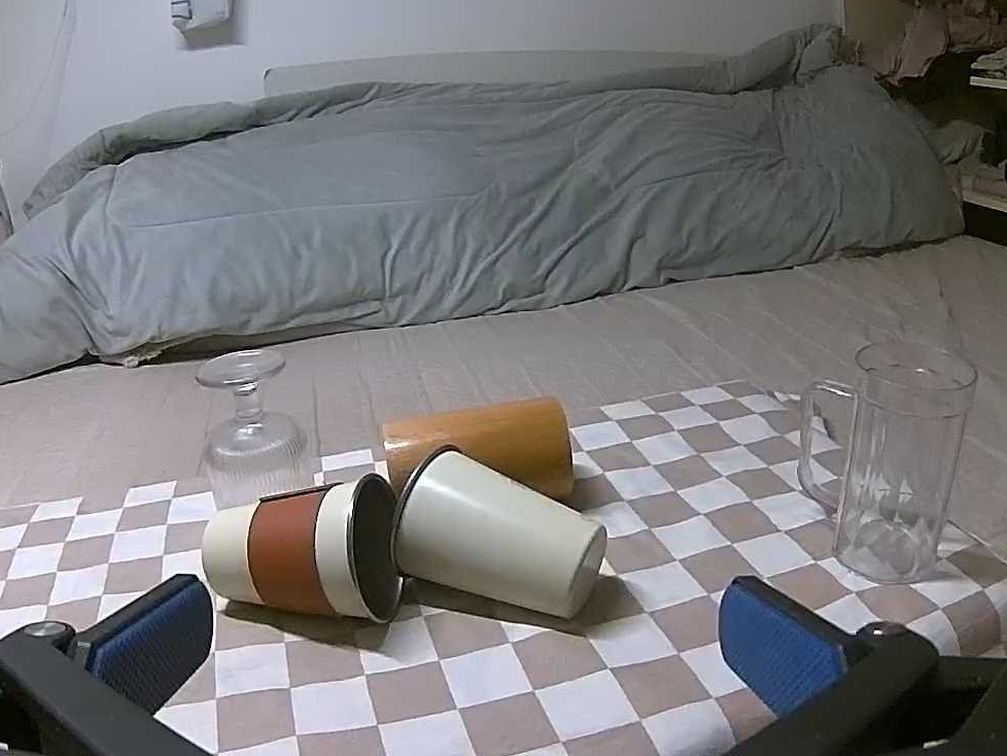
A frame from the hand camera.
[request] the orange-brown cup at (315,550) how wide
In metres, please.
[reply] Maybe 0.067 m.
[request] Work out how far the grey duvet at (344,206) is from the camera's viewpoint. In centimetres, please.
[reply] Depth: 115.9 cm.
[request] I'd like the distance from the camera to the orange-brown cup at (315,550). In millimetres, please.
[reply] Depth: 398 mm.
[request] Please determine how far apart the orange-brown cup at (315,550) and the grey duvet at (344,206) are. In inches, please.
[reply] About 33.8 in, straight-line.
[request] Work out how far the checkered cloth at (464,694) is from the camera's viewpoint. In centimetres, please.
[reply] The depth is 37.2 cm.
